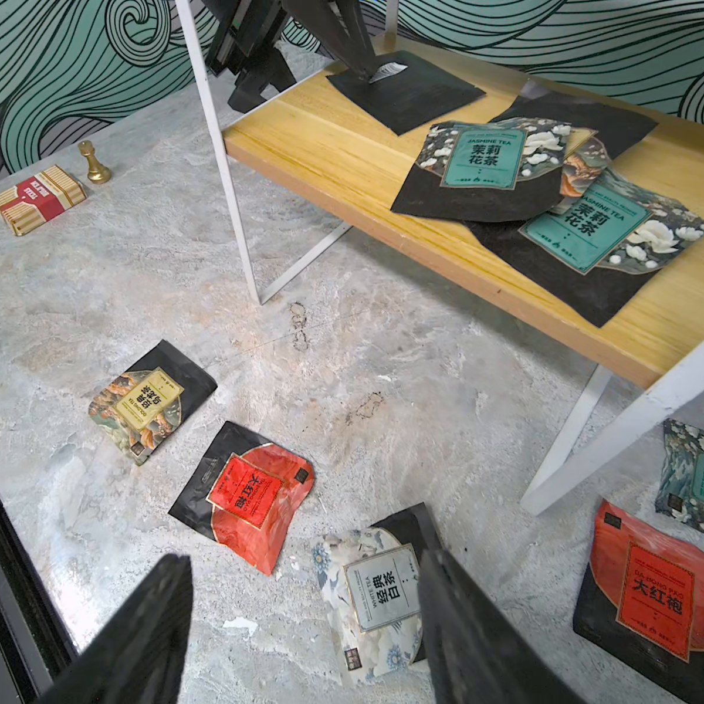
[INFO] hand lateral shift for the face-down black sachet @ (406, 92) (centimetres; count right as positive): 7
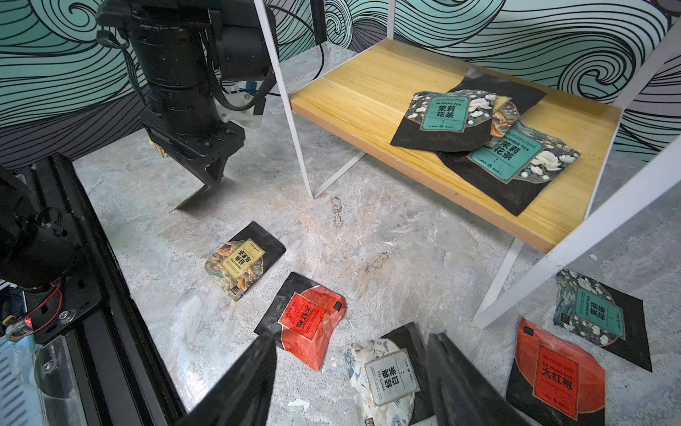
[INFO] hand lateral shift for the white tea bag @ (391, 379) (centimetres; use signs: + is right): 4
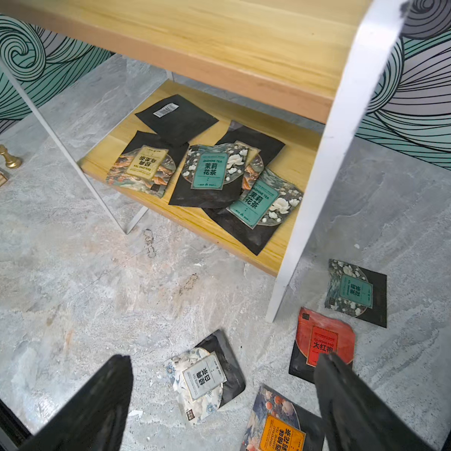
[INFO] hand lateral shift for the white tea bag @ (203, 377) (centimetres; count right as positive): -2
